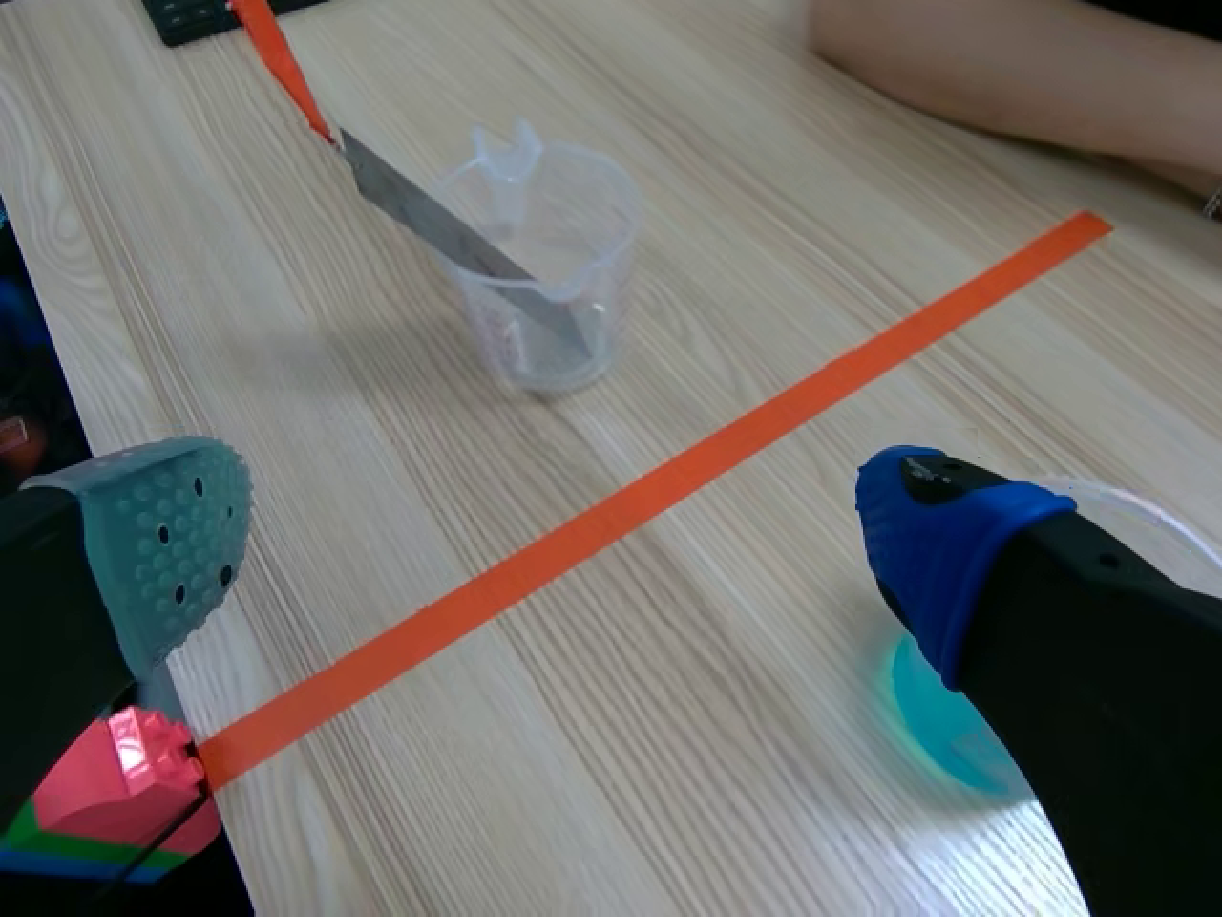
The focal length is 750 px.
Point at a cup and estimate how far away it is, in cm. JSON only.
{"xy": [554, 205], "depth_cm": 36.3}
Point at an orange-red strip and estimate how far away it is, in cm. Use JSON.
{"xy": [329, 692], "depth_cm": 30.2}
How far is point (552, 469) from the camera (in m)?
0.36
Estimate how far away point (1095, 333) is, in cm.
39.7
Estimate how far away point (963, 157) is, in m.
0.47
